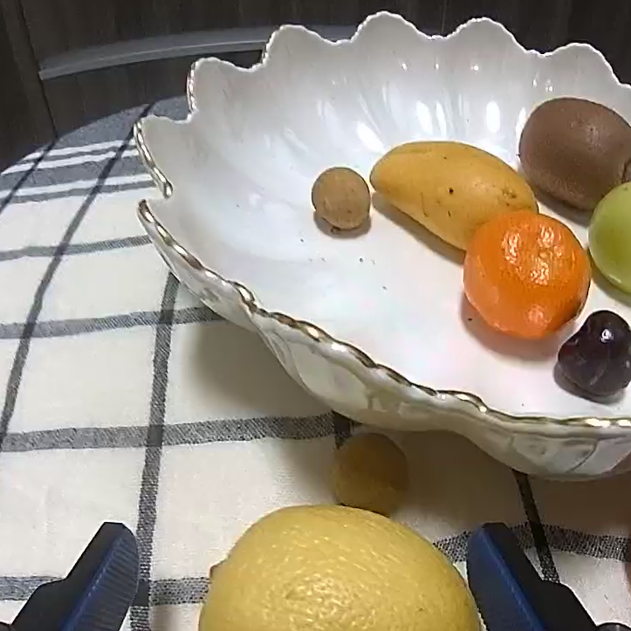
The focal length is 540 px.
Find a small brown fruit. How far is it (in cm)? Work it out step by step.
Location: (341, 199)
Edges: (312, 199), (371, 199)
Span in the image = 371 - 312 = 59 px
True span ~ 2.5 cm
Depth = focal length * true span / span in the image = 540 * 2.5 / 59 = 22.9 cm
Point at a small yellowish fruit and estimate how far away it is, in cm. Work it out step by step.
Location: (372, 471)
Edges: (333, 470), (408, 477)
Span in the image = sqrt((408 - 333)**2 + (477 - 470)**2) = 75 px
True span ~ 2.2 cm
Depth = focal length * true span / span in the image = 540 * 2.2 / 75 = 15.8 cm
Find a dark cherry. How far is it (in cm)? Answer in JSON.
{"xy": [597, 356], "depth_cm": 15.7}
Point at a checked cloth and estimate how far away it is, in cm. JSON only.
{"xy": [3, 356], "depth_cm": 19.9}
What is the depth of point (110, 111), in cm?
71.0
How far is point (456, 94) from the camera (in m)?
0.269
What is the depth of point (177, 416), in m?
0.180
